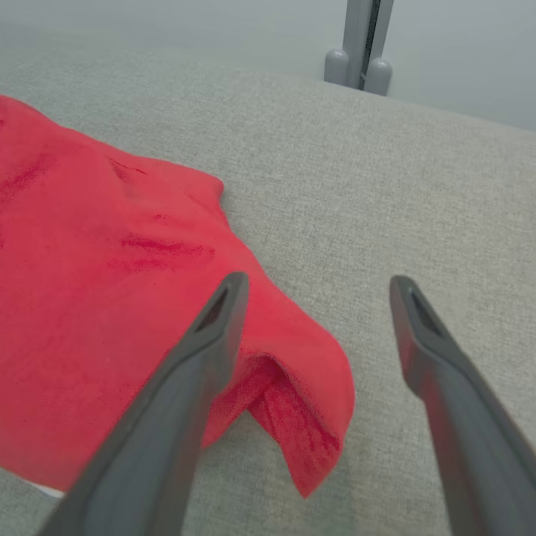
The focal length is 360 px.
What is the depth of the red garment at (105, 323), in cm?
17.7
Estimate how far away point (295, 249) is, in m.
0.225
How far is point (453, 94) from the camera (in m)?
0.575
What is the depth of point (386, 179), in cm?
26.4
